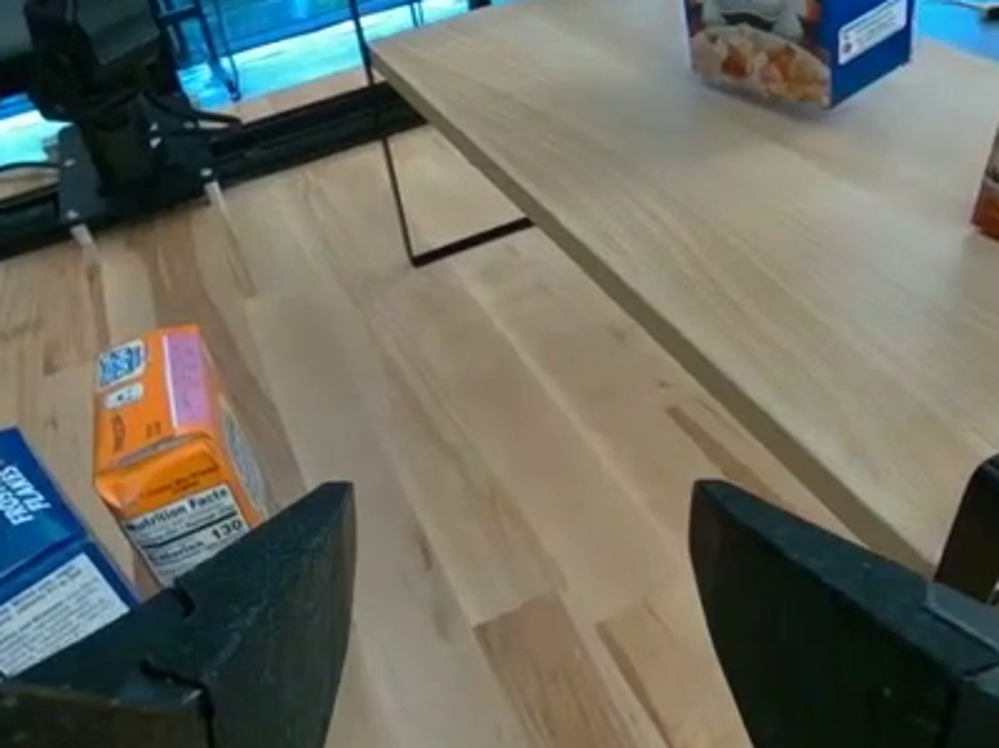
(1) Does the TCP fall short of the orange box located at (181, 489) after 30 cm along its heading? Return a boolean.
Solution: false
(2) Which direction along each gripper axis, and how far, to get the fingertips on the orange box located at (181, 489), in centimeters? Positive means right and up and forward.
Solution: [-10.0, -7.3, 13.8]
